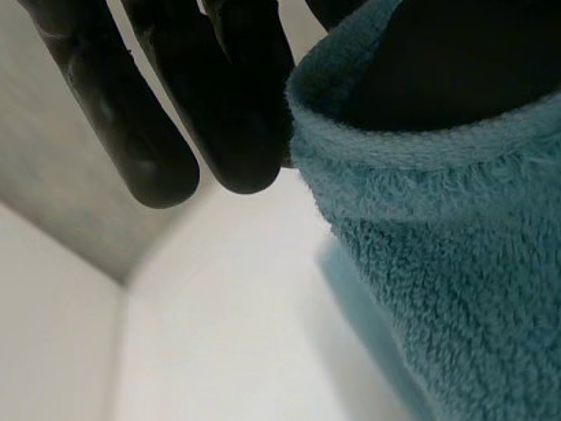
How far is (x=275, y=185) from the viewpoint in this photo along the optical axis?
1.662 ft

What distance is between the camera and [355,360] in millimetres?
266

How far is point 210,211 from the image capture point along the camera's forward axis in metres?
0.609

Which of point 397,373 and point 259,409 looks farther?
point 259,409

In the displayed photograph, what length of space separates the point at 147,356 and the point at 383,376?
0.287m

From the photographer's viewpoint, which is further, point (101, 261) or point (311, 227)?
point (101, 261)

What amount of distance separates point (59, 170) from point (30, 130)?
53 millimetres

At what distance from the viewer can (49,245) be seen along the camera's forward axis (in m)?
0.618

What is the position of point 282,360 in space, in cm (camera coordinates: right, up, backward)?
(0.2, -8.7, -31.5)

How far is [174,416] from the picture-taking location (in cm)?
37.0

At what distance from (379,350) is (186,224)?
1.374 feet

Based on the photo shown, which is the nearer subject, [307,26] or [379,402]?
[379,402]

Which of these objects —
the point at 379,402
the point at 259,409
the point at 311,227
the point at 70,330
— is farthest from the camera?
the point at 70,330

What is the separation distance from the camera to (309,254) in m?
0.369

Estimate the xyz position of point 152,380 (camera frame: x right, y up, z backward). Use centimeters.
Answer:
(-10.1, -13.5, -43.3)

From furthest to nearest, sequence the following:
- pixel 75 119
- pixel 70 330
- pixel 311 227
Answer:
pixel 75 119 > pixel 70 330 > pixel 311 227

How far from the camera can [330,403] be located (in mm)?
260

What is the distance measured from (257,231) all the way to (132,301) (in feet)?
0.734

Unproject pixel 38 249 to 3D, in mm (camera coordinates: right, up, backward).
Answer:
(-260, -42, -592)

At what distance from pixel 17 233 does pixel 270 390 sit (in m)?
0.399

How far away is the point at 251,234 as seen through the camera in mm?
474

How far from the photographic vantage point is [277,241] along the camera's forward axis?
0.422 m

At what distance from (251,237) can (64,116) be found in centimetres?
28.6
